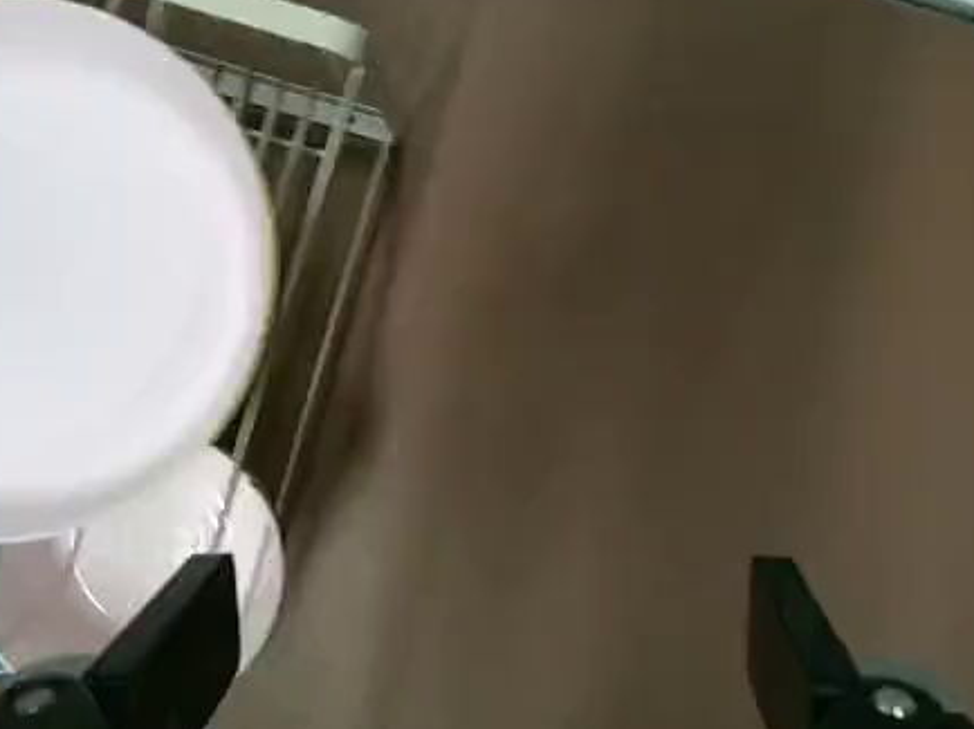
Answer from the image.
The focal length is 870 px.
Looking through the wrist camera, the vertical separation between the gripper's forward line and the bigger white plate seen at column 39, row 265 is 40 millimetres up.
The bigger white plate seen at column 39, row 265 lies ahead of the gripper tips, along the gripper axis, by 146 millimetres.
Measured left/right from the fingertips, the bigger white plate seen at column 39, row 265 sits 169 millimetres left.
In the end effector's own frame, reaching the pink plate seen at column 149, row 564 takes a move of 173 millimetres left, 102 millimetres down and 218 millimetres forward.
